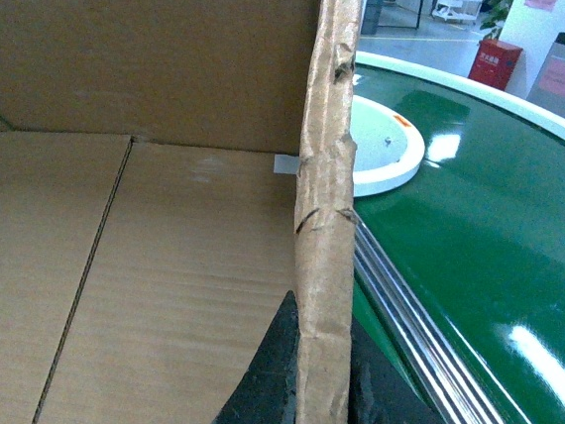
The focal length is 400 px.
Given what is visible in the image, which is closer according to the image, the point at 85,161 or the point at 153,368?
the point at 153,368

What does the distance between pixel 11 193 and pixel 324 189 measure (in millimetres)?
314

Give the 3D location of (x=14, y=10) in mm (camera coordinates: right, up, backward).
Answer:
(-151, 113, -218)

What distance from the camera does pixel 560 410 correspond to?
47.5 centimetres

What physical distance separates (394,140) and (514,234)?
0.394 m

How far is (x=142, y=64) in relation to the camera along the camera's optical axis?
245 millimetres

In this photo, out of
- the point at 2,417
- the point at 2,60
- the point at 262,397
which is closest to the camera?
the point at 262,397

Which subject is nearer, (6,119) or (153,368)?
(153,368)

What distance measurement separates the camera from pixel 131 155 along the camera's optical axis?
321 mm

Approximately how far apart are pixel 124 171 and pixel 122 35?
118 mm

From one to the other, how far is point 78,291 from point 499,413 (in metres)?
0.472

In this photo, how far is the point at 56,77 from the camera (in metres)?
0.269

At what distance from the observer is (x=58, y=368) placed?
24.1cm

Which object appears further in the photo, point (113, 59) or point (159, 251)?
point (159, 251)

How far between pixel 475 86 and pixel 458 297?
1.079m

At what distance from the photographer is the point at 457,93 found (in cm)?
143.8

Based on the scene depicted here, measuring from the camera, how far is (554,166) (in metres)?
1.026

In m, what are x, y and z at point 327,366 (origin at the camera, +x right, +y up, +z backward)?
(0.008, -0.028, -0.071)

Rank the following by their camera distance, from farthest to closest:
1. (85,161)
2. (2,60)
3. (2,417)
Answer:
(85,161) > (2,60) > (2,417)

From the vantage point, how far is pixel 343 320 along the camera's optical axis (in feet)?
0.244

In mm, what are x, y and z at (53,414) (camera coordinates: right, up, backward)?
(-134, -118, -227)

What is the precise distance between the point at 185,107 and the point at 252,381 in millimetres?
246

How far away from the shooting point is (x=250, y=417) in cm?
6.1
